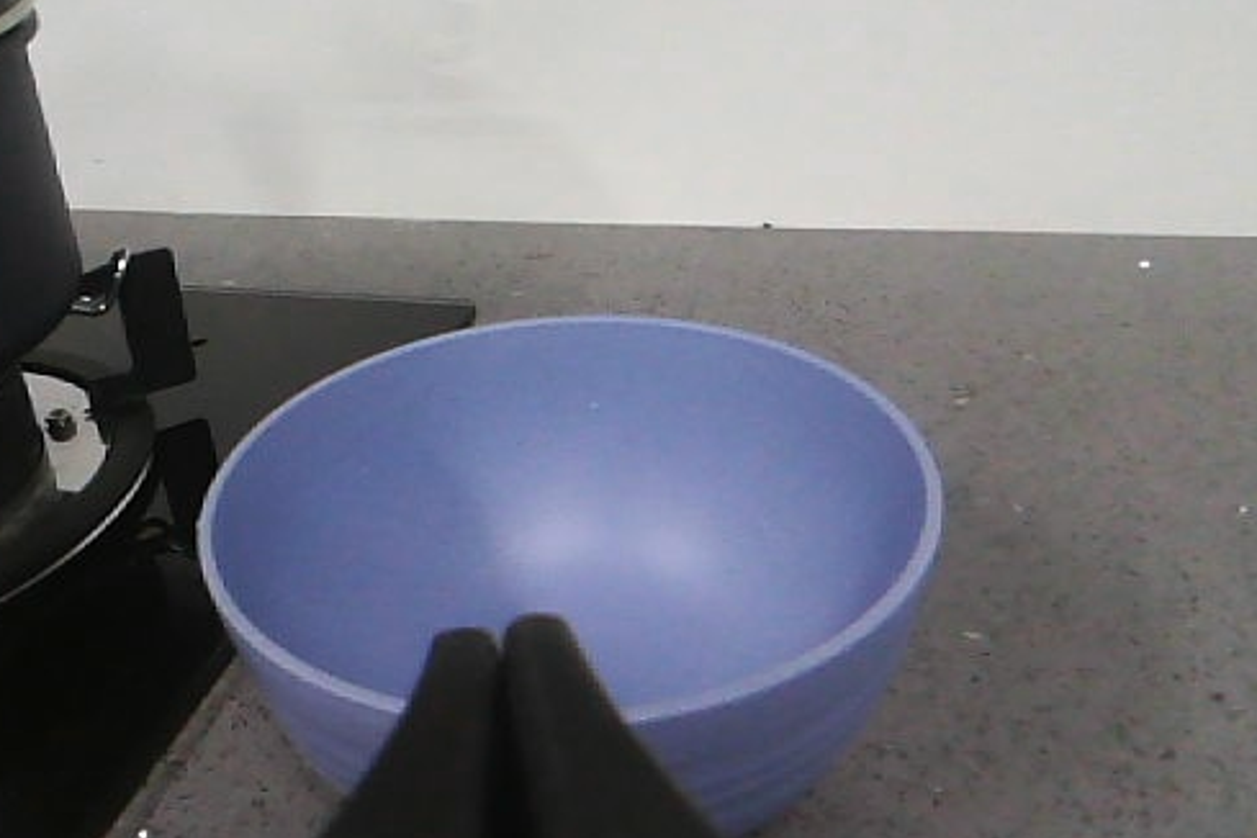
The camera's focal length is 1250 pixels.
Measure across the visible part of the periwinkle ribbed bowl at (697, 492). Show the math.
True size ≈ 13.7 cm
Edges: (204, 518), (916, 603)
Apparent size = √((916 − 204)² + (603 − 518)²) = 717 px
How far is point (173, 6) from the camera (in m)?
0.592
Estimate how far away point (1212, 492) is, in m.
0.358
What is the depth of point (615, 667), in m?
0.301
